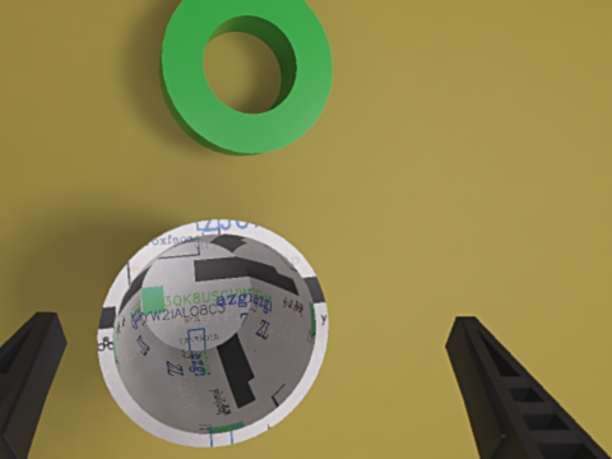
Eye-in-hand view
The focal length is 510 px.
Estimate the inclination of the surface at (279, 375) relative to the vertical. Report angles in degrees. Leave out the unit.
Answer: 6
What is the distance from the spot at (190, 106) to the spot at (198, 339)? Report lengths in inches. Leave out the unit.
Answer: 3.3
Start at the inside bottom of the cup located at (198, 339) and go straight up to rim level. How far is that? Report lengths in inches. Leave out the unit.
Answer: 1.9
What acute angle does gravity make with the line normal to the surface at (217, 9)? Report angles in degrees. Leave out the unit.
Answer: 0
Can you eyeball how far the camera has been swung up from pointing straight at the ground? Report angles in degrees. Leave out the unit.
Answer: 20
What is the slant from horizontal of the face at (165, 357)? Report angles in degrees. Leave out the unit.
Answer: 78
